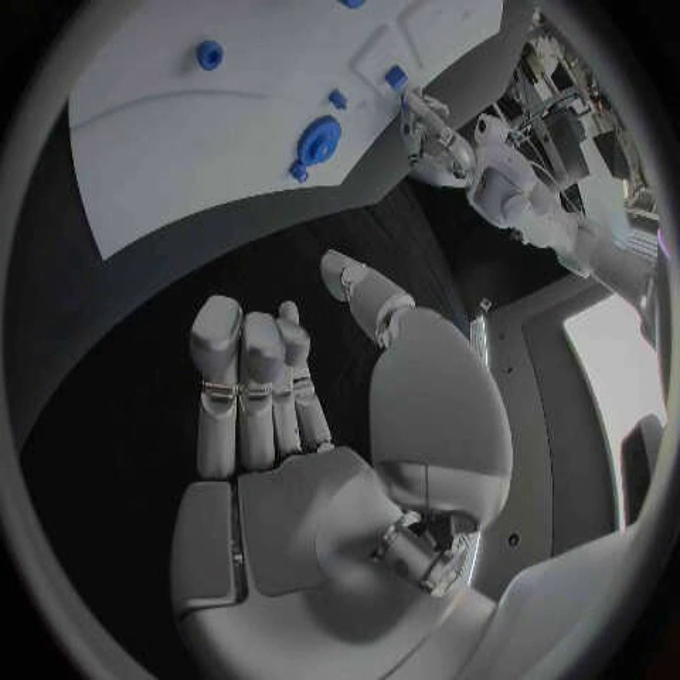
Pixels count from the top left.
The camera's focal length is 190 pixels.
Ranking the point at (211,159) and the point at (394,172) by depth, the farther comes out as the point at (394,172).
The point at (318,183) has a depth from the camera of 29.5 cm.
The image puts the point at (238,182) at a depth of 16.6 cm.
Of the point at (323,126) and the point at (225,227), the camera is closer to the point at (323,126).
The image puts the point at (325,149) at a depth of 18.8 cm.
